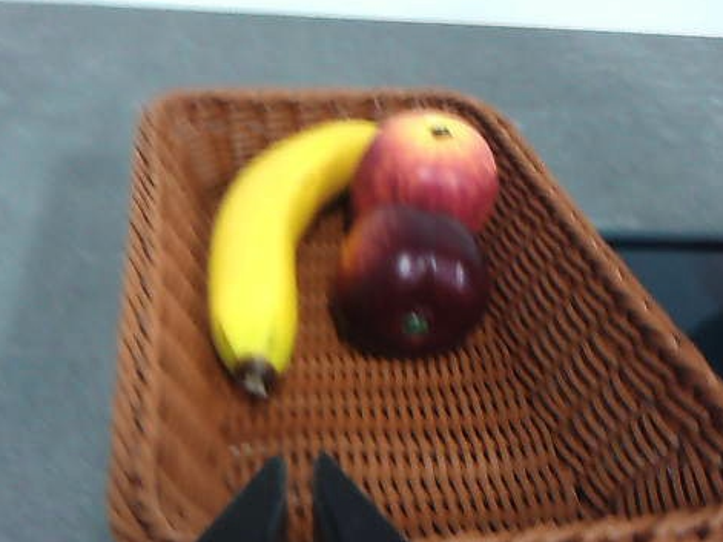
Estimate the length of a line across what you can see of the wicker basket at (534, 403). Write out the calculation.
True span ≈ 19.7 cm
Edges: (118, 350), (699, 350)
Span in pixels = 699 - 118 = 581 px
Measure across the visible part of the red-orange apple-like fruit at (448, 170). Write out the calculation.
True span ≈ 6.2 cm
Edges: (363, 158), (497, 177)
Span in pixels = √((497 - 363)² + (177 - 158)²) = 135 px
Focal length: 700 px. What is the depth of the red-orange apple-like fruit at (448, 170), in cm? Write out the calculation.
Depth = focal length · true span / span in pixels = 700 · 6.2 / 135 = 32.1 cm
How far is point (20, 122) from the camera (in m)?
0.461
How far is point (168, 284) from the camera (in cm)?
25.8
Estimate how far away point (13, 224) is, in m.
0.373
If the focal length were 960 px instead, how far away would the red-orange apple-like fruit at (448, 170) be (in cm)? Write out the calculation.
Depth = focal length · true span / span in pixels = 960 · 6.2 / 135 = 44.1 cm
